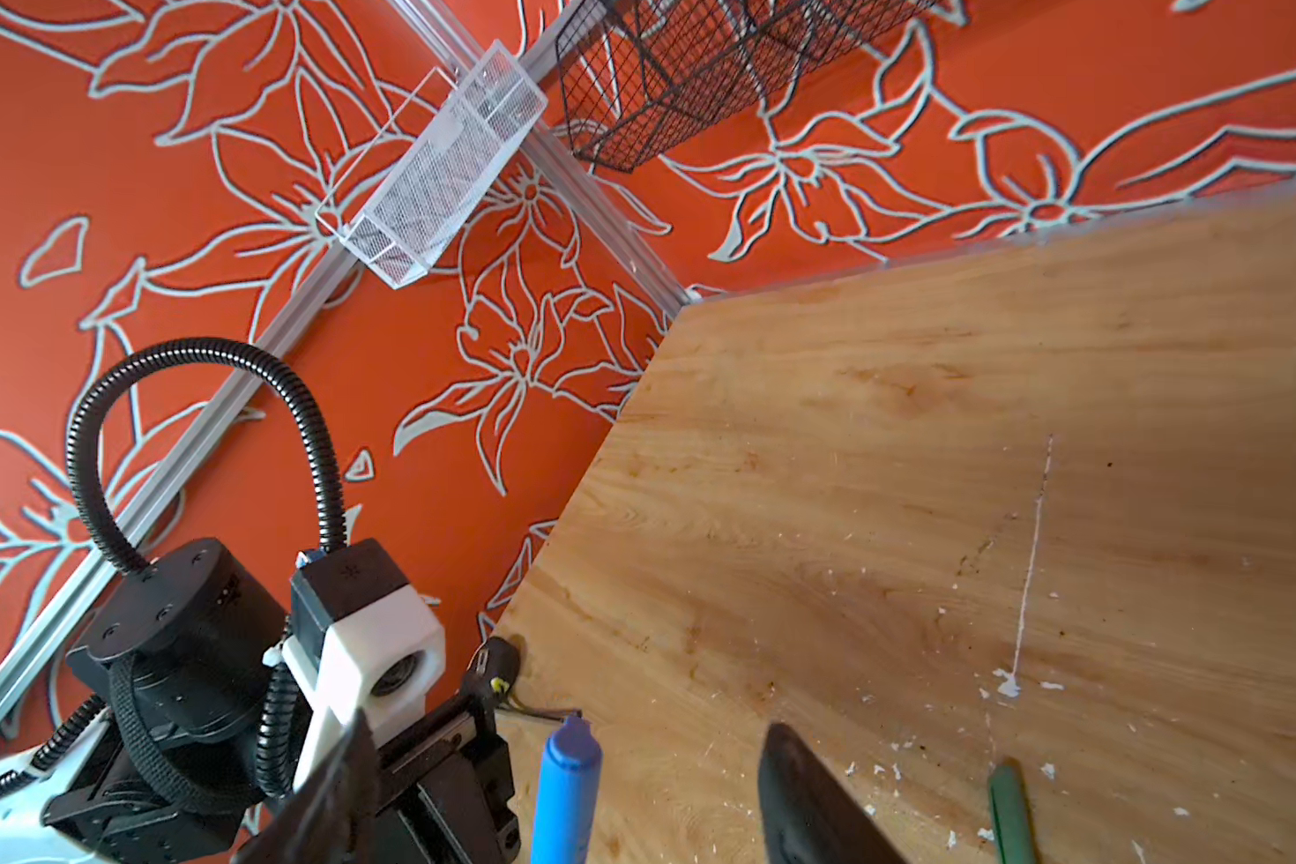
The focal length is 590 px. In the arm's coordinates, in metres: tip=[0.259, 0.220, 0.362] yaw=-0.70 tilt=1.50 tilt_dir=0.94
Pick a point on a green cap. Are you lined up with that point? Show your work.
Green cap: at (1019, 837)
Spot straight below the gripper: below the image
Offset right in the image ~ 0.001 m
Offset up in the image ~ 0.095 m
Image right, in the arm's axes = (cos(yaw), sin(yaw)) = (cos(-0.70), sin(-0.70)) = (0.765, -0.644)
Image up, in the arm's axes = (-sin(yaw), cos(yaw)) = (0.644, 0.765)
Move = offset right * image right + offset up * image up = 0.001 * (0.765, -0.644) + 0.095 * (0.644, 0.765) = (0.062, 0.072) m
Target = tip + move = (0.259, 0.220) + (0.062, 0.072) = (0.321, 0.292) m
Length of the move = sqrt(0.062**2 + 0.072**2) = 0.095 m
Lined up (within 0.02 m)? 0.095 >= 0.02, so no
